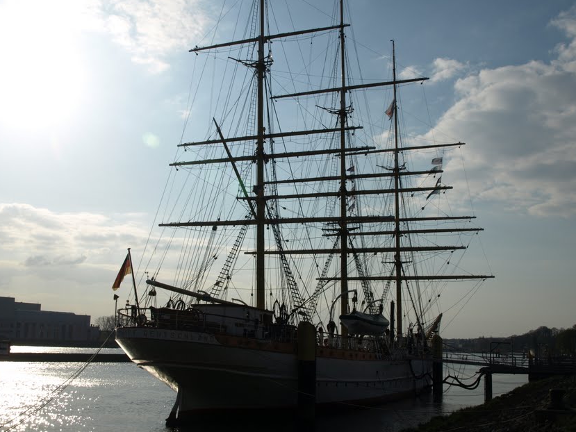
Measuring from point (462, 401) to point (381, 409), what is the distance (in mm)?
11309

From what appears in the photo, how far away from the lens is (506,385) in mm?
69685

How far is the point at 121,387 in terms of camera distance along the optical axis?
55.2m

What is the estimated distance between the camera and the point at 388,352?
4611 centimetres

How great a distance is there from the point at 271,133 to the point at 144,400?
850 inches

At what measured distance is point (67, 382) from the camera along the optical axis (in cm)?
5355

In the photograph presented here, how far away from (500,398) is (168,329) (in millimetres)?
19044

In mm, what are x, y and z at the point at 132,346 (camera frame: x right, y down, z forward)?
(-7547, 6360, 29310)

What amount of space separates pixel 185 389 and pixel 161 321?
4009mm

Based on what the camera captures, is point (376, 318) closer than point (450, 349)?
Yes

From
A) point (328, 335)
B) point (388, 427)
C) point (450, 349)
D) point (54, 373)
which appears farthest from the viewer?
point (54, 373)

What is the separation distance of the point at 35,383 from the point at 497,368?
40.5 meters

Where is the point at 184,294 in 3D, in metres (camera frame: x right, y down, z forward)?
(-5.24, 3.96, 30.53)

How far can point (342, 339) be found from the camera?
39708 millimetres

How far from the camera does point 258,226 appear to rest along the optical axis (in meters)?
37.1

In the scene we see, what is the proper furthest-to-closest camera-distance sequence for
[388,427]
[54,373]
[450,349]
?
[54,373] → [450,349] → [388,427]

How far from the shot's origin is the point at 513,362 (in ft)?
145

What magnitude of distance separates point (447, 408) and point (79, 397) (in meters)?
26.9

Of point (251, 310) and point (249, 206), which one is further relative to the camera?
point (249, 206)

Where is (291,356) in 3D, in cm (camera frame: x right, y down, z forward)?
(19, 733, 3125)

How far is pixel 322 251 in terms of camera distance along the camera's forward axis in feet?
172

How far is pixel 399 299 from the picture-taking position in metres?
61.3

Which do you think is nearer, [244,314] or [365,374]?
[244,314]
